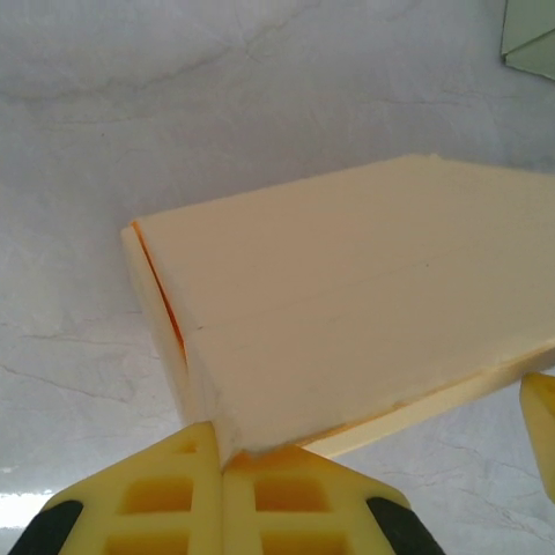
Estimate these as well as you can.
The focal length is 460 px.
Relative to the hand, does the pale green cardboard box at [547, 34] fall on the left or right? Right.
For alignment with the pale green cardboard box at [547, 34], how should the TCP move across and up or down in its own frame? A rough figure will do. Right by 7 in / up by 3 in.
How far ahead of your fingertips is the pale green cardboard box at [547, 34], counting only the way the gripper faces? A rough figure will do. 8 in.
